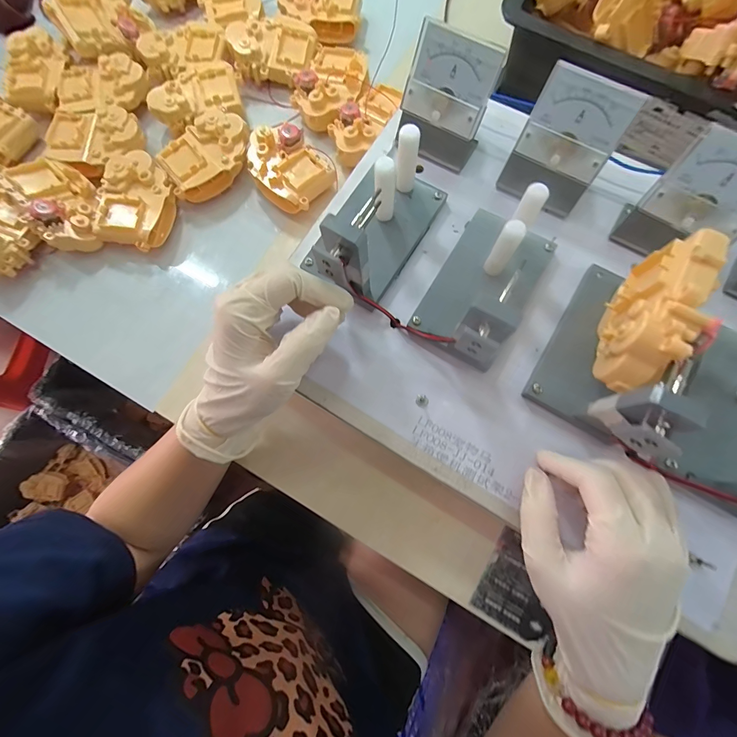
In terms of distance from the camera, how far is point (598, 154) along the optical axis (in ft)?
0.81

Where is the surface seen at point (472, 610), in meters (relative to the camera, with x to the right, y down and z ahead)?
(0.086, 0.199, 0.284)

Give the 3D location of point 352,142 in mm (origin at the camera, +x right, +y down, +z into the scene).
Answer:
(-17, -238, 365)

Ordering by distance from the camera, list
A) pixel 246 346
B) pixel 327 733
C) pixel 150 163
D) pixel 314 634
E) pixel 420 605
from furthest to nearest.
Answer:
pixel 420 605 > pixel 150 163 > pixel 314 634 > pixel 327 733 > pixel 246 346

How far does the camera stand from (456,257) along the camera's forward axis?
0.907ft

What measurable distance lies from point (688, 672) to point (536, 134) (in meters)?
0.41

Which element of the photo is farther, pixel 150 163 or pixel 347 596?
pixel 347 596

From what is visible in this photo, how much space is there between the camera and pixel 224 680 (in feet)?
0.69

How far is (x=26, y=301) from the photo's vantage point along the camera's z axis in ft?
1.17

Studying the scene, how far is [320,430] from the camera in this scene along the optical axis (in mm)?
326

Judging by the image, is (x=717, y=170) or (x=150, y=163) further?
(x=150, y=163)

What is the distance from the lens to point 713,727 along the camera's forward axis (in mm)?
254

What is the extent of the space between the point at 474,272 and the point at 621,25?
248mm

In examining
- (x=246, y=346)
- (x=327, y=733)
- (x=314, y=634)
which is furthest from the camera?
(x=314, y=634)

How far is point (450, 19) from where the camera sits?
439 millimetres

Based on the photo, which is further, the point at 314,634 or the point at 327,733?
the point at 314,634

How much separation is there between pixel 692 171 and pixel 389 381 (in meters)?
0.25

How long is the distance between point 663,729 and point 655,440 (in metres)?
0.25

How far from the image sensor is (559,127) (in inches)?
9.91

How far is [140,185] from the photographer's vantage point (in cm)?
35.8

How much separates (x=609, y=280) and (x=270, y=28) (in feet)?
1.52

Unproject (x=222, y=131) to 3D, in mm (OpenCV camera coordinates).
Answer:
(-153, -249, 364)

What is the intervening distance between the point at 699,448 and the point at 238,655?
1.124 ft
